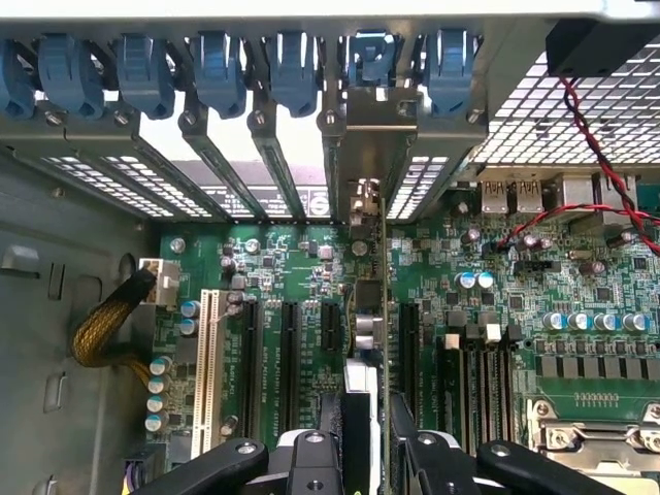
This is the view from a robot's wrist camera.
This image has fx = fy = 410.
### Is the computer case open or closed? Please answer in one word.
Open

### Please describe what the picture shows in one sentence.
The picture shows a black gripper at the edge of the view above a green motherboard inside a metal computer chassis, with an expansion card seen edge-on near the centre and a row of blue clips along the top.

### What's the distance to the green motherboard at (300, 258) from the camera position, in millimetres? Reply in plain English.
The green motherboard at (300, 258) is at a depth of 222 millimetres.

### Which one is more distant from the lens: pixel (47, 375) or pixel (228, 476)? Reply in plain English.
Of the two, pixel (47, 375) and pixel (228, 476), the farther is pixel (47, 375).

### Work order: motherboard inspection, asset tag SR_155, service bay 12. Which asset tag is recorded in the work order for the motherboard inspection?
SR_155

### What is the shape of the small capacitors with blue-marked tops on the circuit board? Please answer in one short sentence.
They are cylindrical with round, flat tops.

### Verify: the blue clips at (294, 66) has smaller depth from the camera than the processor socket at (596, 441).
yes

### Which is the more distant of pixel (215, 237) and pixel (39, 298)? Reply in plain English.
Of pixel (215, 237) and pixel (39, 298), the more distant from the viewpoint is pixel (215, 237).

